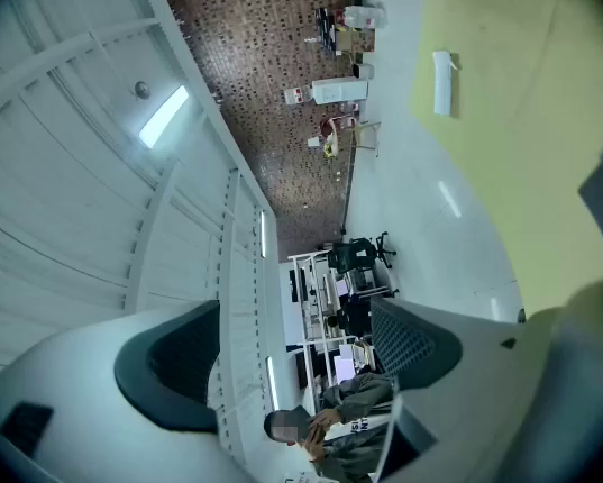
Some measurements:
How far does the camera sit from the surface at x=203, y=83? 1.65 metres
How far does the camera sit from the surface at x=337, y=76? 1.85 metres
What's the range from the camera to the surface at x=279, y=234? 6.17 metres
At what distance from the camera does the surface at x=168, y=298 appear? 1.54 metres
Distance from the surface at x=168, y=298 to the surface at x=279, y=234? 4.76 metres
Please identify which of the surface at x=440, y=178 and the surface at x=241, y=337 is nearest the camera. the surface at x=440, y=178
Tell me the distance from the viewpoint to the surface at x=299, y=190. 4.22 metres
